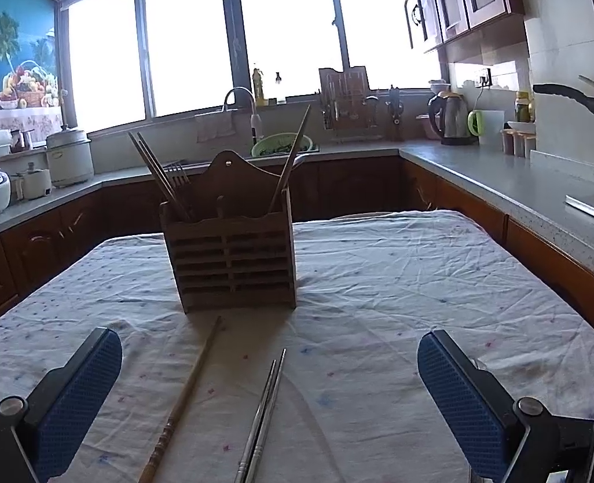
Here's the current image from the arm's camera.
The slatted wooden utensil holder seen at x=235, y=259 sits 0.403 m from the camera.
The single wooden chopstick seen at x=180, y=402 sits 0.270 m from the camera.
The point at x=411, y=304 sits 0.394 m from the camera.
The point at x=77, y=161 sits 1.624 m from the camera.
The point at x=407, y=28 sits 1.752 m from the camera.
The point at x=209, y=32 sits 2.009 m from the camera.
